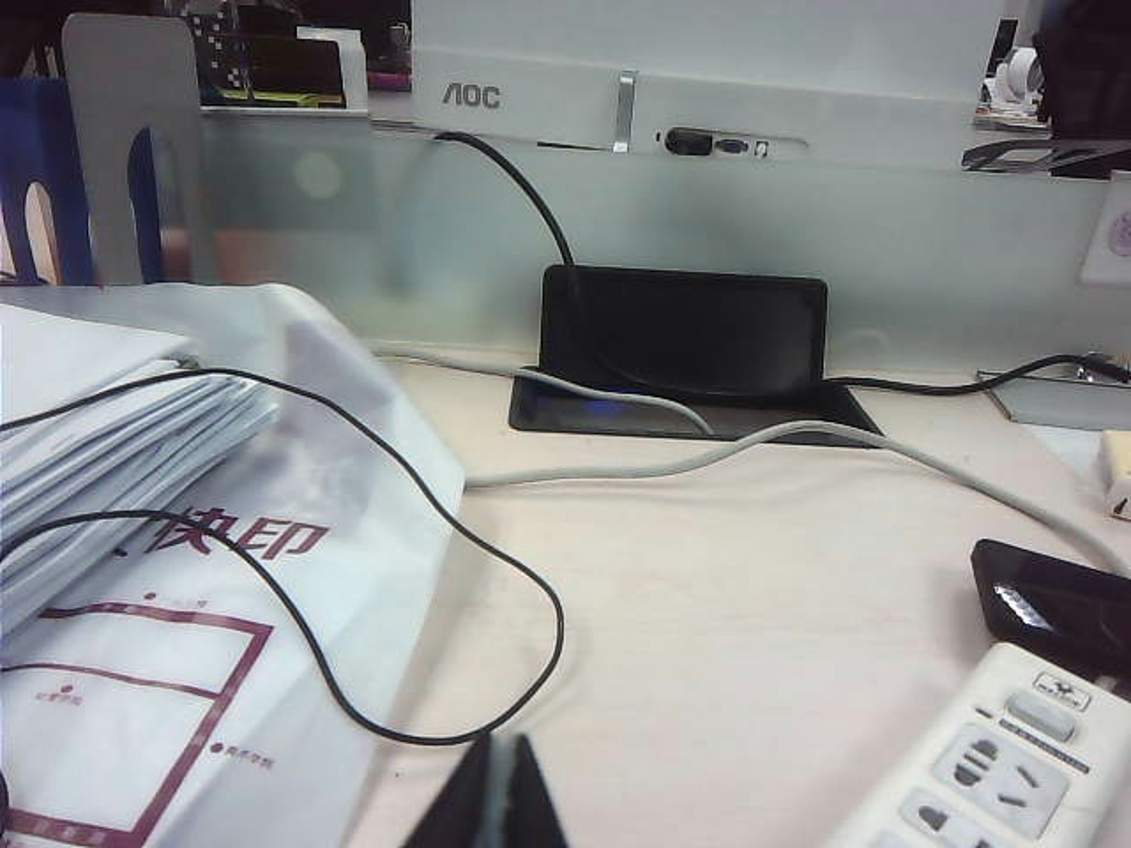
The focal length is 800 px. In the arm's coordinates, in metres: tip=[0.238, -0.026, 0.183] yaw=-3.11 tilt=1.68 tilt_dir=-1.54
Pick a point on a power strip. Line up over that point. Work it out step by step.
Power strip: at (1018, 767)
Where the gripper would land: below the image
Gap right in the image ≈ 0.157 m
Gap up in the image ≈ 0.132 m
Image right, in the arm's axes = (cos(yaw), sin(yaw)) = (cos(-3.11), sin(-3.11)) = (-1.000, -0.032)
Image up, in the arm's axes = (-sin(yaw), cos(yaw)) = (0.032, -1.000)
Move = gap right * image right + gap up * image up = 0.157 * (-1.000, -0.032) + 0.132 * (0.032, -1.000) = (-0.153, -0.137) m
Goal = tip + move = (0.238, -0.026) + (-0.153, -0.137) = (0.085, -0.163) m
Distance to move = sqrt((-0.153)^2 + (-0.137)^2) = 0.205 m
Lined up to begin with (within 0.02 m)? 0.205 >= 0.02, so no
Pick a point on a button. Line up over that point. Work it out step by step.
Button: at (1043, 716)
Where the gripper would land: below the image
Gap right in the image ≈ 0.177 m
Gap up in the image ≈ 0.155 m
Image right, in the arm's axes = (cos(yaw), sin(yaw)) = (cos(-3.11), sin(-3.11)) = (-1.000, -0.032)
Image up, in the arm's axes = (-sin(yaw), cos(yaw)) = (0.032, -1.000)
Move = gap right * image right + gap up * image up = 0.177 * (-1.000, -0.032) + 0.155 * (0.032, -1.000) = (-0.172, -0.161) m
Goal = tip + move = (0.238, -0.026) + (-0.172, -0.161) = (0.066, -0.187) m
Distance to move = sqrt((-0.172)^2 + (-0.161)^2) = 0.236 m
Lined up to begin with (within 0.02 m)? 0.236 >= 0.02, so no
